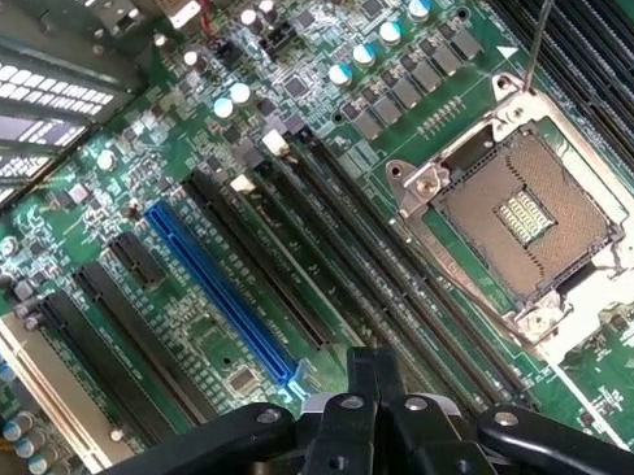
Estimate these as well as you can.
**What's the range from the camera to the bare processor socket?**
Roughly 8.2 inches.

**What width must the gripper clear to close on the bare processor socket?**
Roughly 3.1 inches.

